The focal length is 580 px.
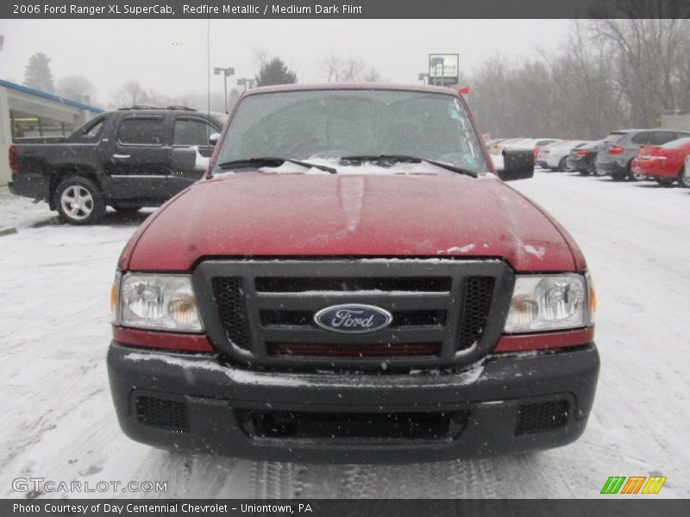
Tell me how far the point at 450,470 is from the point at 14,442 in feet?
6.73

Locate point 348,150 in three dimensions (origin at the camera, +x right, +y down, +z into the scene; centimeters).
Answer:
(2, -61, 328)

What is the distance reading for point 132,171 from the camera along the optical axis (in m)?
9.23

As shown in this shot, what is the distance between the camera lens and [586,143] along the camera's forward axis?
23906 millimetres

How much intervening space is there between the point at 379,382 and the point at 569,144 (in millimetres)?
27115

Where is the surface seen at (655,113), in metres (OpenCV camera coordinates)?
(23.07, -10.81, 43.44)

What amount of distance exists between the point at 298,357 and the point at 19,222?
9.85 m

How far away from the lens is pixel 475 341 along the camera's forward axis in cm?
203

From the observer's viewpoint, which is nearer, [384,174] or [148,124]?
[384,174]

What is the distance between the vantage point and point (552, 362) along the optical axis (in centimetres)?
205

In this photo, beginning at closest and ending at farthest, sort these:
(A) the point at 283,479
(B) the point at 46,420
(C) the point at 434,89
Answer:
(A) the point at 283,479 < (B) the point at 46,420 < (C) the point at 434,89

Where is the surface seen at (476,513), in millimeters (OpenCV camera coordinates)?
(511, 993, 2268)

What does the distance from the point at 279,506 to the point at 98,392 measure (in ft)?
5.08

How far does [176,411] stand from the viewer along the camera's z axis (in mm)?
2037

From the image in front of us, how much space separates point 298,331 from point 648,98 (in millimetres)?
49262

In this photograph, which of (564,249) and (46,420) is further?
(46,420)

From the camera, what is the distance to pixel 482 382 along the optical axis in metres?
1.96

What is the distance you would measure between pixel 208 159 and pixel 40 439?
1.88 metres

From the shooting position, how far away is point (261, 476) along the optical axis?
250 cm

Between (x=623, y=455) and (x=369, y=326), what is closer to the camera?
(x=369, y=326)

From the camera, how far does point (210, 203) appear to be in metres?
2.44

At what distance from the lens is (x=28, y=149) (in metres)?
9.24

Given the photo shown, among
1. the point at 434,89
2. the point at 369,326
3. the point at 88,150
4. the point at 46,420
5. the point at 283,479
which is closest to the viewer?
the point at 369,326
